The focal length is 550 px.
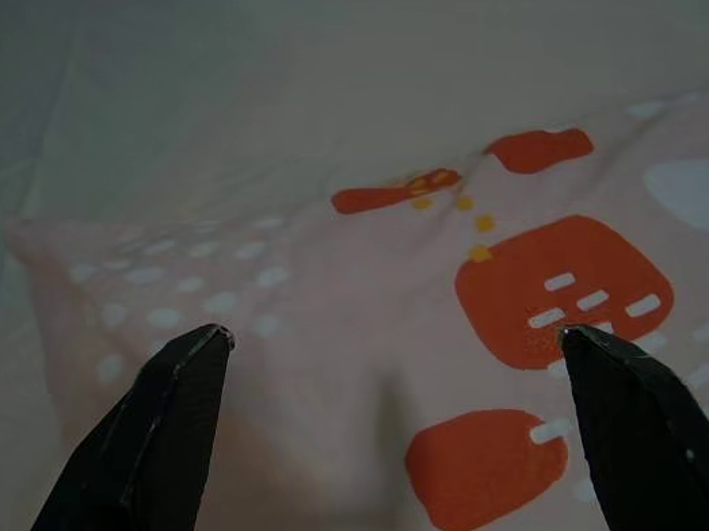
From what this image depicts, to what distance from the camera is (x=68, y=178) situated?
0.53 m

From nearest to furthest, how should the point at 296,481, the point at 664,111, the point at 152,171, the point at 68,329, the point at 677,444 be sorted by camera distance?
1. the point at 677,444
2. the point at 296,481
3. the point at 68,329
4. the point at 664,111
5. the point at 152,171

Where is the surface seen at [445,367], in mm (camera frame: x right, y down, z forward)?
(38, 42, 228)

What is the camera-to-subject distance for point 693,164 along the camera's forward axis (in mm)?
294

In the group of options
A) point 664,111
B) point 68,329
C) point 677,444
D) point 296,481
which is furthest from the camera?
point 664,111

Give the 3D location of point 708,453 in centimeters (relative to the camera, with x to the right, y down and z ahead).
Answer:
(4.6, 2.4, 7.0)

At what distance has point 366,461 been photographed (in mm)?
209

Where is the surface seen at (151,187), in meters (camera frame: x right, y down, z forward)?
(-0.187, -0.071, 0.511)

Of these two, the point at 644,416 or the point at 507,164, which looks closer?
the point at 644,416

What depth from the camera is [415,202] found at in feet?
0.95

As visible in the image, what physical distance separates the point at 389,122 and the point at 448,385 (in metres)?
0.36

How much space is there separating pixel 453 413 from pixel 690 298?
0.12m

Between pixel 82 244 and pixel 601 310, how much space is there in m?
0.26

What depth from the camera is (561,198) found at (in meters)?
0.28

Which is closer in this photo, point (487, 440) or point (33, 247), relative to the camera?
point (487, 440)

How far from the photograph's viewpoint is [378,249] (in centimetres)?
26.7

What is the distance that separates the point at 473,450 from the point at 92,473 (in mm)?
169

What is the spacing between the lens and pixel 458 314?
0.24m

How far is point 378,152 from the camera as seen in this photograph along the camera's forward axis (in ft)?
1.68

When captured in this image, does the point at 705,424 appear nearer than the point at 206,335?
Yes

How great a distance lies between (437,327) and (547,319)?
48 mm

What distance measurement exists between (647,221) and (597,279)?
0.154 ft

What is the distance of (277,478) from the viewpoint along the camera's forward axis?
20.7 centimetres
